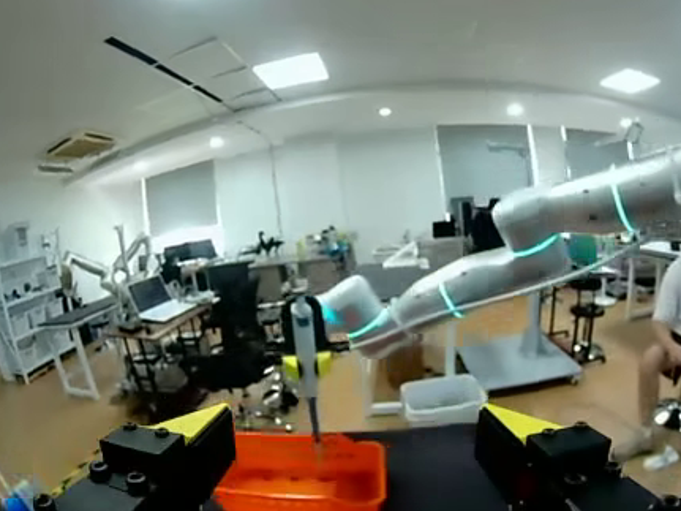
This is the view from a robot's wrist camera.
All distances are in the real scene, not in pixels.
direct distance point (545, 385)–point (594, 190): 2.02 meters.
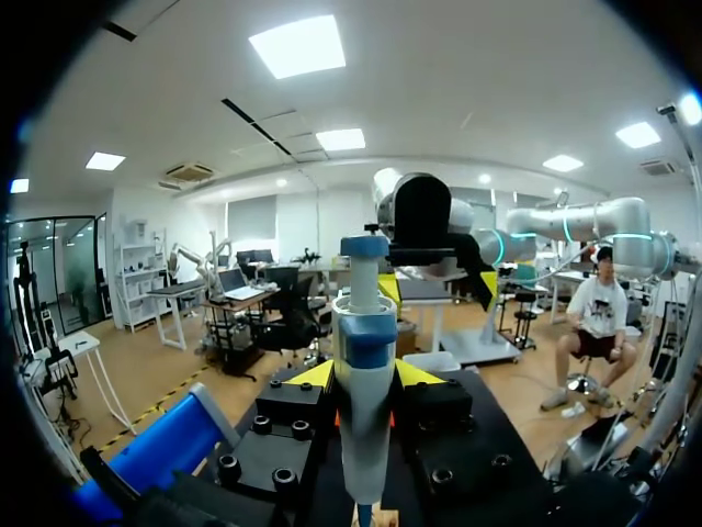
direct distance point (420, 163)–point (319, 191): 2.52 meters.
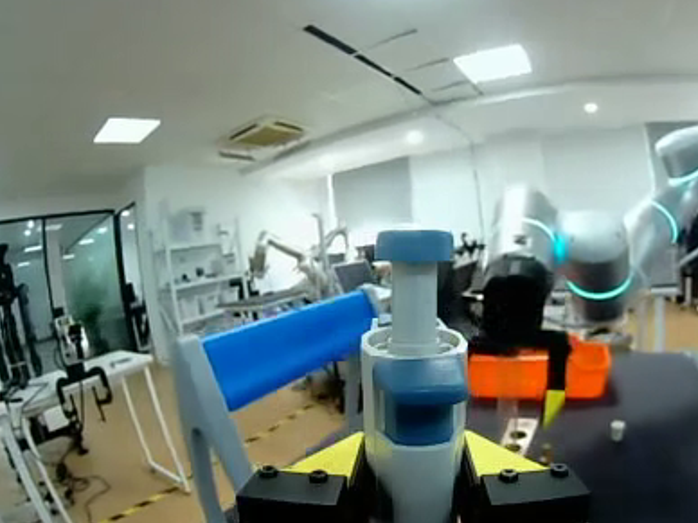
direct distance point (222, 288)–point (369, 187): 2.94 meters.
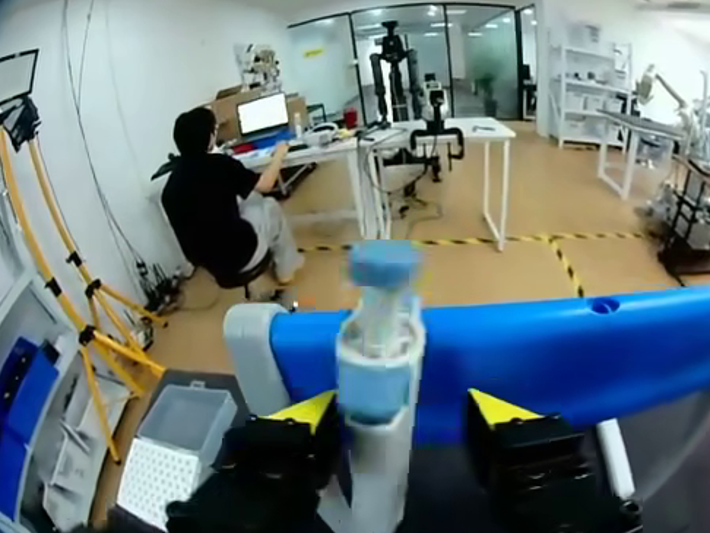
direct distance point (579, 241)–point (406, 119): 1.86 meters.
